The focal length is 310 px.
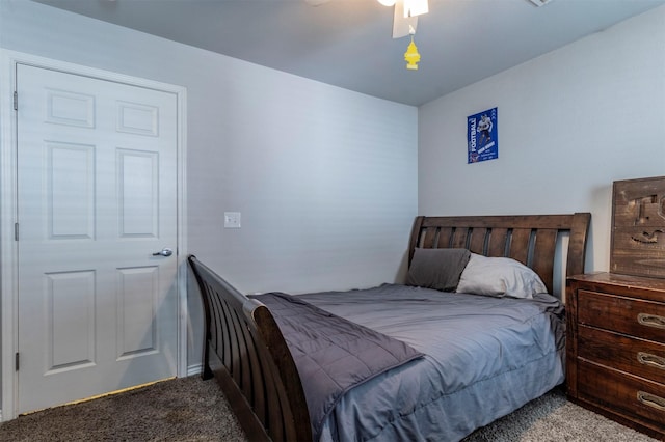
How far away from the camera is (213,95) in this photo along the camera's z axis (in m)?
2.40

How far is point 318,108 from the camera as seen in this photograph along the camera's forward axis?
285 centimetres

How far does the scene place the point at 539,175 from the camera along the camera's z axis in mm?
2490

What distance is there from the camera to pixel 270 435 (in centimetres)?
117

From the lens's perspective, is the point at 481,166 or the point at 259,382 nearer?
the point at 259,382

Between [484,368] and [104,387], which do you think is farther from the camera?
[104,387]

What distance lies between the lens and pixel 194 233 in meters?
2.32

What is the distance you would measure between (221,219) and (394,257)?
71.7 inches

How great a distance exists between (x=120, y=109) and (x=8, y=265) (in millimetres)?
1131

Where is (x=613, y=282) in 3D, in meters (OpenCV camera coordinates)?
(1.56, 0.34, 1.73)

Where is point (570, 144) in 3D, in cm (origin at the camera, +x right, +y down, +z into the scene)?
(176, -56, 231)

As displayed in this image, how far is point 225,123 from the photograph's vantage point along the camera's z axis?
8.00 feet

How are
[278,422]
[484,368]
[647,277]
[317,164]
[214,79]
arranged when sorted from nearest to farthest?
[278,422] → [484,368] → [647,277] → [214,79] → [317,164]

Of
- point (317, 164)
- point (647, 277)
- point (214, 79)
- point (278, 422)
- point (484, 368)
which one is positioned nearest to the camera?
point (278, 422)

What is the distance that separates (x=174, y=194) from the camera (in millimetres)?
2252

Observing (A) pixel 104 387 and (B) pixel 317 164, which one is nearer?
(A) pixel 104 387

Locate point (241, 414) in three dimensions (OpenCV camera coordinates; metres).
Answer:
(-0.44, 0.94, 1.52)

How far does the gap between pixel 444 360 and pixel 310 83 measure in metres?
2.44

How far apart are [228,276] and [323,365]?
1466mm

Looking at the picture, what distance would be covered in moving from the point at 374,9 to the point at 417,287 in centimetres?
212

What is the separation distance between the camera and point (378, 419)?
1117 mm

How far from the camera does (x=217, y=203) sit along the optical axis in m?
2.40

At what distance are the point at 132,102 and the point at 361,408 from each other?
2.32 m
